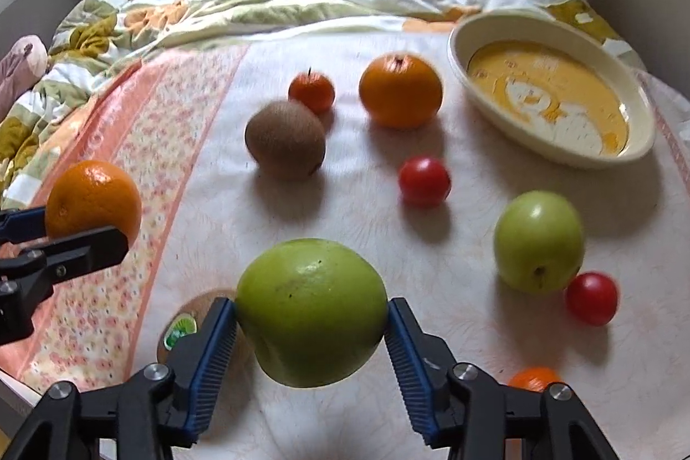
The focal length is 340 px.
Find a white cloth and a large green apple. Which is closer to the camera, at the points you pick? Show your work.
White cloth: at (418, 240), depth: about 19.5 cm
Large green apple: at (310, 311), depth: about 9.9 cm
Depths: 9.9 < 19.5
Closer: large green apple
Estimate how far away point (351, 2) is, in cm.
69.1
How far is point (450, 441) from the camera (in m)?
0.062
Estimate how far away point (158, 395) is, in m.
0.069
